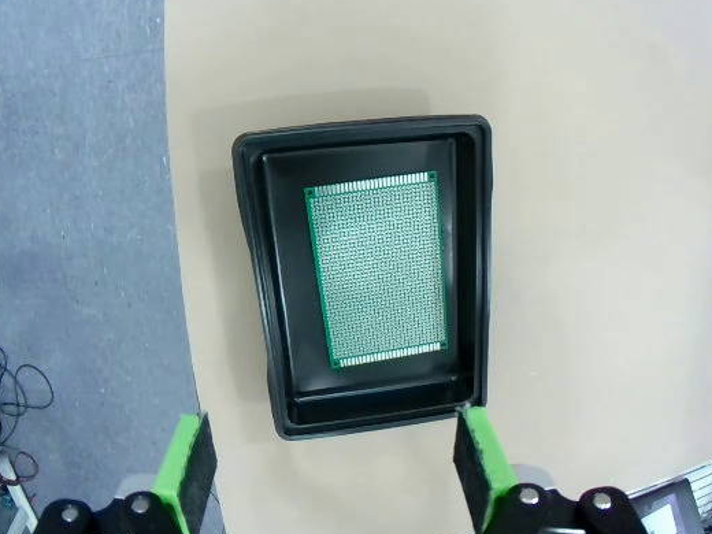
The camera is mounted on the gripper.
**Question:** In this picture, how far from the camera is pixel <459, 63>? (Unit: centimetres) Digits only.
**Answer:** 27.4

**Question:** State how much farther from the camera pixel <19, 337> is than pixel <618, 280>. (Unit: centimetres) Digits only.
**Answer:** 80.3

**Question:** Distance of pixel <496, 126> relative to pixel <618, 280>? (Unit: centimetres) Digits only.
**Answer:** 15.4

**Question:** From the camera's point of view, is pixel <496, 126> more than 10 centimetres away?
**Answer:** yes

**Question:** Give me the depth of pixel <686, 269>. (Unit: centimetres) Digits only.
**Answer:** 34.5

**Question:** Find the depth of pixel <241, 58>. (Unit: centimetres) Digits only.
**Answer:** 25.5

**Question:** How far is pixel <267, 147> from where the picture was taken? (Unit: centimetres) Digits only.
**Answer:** 24.4

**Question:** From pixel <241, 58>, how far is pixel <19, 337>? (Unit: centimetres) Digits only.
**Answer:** 127.8

